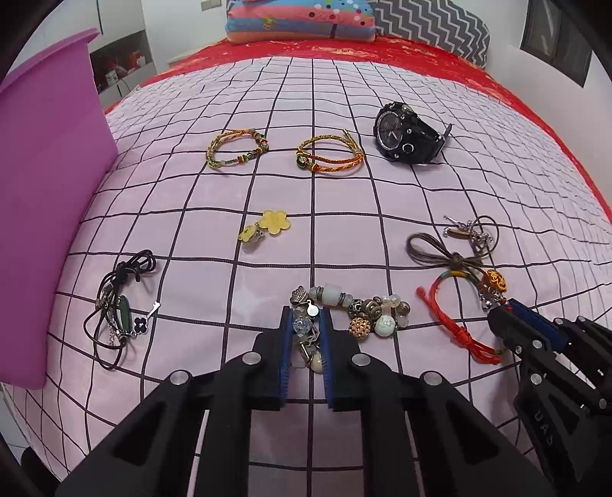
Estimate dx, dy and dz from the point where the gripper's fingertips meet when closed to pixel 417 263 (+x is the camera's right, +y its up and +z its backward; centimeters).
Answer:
(7.2, 2.9, -0.9)

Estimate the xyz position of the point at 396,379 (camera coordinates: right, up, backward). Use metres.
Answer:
(0.030, -0.042, -0.066)

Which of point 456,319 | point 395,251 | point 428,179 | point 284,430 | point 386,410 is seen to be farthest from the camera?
point 428,179

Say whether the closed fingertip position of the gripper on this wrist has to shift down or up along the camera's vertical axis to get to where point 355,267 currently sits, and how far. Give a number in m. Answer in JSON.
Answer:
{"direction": "up", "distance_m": 0.028}

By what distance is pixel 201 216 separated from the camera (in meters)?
0.154

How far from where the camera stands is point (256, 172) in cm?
17.8

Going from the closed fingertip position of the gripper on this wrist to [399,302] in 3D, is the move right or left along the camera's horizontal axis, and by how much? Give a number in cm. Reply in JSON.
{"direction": "right", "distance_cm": 5.2}

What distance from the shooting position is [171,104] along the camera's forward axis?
0.905ft

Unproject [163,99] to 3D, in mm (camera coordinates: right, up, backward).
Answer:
(-266, 289, -303)

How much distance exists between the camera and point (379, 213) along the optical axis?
0.528ft

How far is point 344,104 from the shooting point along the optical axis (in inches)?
10.06

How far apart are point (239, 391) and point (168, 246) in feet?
0.389

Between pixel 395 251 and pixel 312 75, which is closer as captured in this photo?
pixel 395 251

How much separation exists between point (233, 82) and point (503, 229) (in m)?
0.436

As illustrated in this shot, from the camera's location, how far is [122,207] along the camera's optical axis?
0.160 meters

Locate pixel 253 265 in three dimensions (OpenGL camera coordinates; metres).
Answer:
(-0.032, -0.006, -0.137)

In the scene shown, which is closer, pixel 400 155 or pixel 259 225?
pixel 259 225

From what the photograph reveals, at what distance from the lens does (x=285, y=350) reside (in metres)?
0.086

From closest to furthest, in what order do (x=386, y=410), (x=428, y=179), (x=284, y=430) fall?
(x=386, y=410), (x=284, y=430), (x=428, y=179)

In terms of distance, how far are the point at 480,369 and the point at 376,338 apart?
7.2 centimetres

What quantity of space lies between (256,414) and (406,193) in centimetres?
18.5

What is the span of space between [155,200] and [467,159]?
0.321 meters

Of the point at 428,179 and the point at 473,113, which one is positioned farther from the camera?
the point at 473,113

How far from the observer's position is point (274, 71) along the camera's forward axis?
0.340 metres

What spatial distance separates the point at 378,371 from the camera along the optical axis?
0.071 m

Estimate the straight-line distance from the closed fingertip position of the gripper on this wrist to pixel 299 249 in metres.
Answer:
0.041

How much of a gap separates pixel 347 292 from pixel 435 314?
5.6 cm
